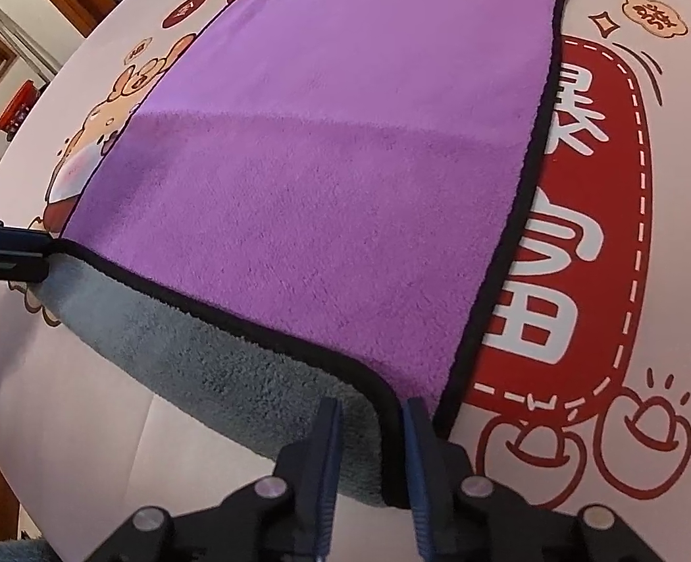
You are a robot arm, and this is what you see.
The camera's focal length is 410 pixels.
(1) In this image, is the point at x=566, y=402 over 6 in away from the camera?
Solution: no
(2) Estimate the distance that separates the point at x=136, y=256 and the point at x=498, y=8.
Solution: about 26.1 cm
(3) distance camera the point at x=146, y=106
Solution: about 26.9 cm
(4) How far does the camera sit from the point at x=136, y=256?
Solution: about 20.6 cm
